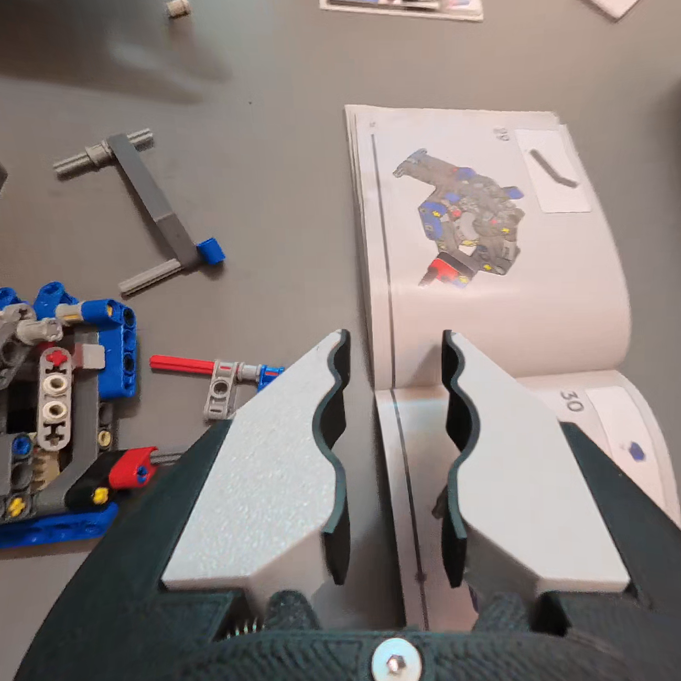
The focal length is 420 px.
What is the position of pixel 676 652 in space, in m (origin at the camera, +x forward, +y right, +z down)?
(0.046, 0.043, 0.041)

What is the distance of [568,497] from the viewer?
68 millimetres

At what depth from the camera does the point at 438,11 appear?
231 millimetres

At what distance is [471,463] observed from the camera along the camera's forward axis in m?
0.08

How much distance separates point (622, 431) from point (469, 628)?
3.53 inches

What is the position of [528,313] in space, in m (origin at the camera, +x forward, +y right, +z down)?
(0.159, 0.075, -0.009)

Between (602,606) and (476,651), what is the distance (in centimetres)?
2.1

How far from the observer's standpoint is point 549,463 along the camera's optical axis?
0.249ft

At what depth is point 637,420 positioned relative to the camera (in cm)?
14.4

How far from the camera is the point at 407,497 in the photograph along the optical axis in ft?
0.46

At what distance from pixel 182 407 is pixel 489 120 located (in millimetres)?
189

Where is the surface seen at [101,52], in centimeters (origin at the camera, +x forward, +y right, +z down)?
(21.7, -10.3, -12.6)

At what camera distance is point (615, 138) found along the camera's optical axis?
0.676 ft

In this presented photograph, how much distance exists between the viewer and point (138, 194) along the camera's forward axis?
0.631 ft

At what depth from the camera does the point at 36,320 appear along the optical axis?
0.479 ft
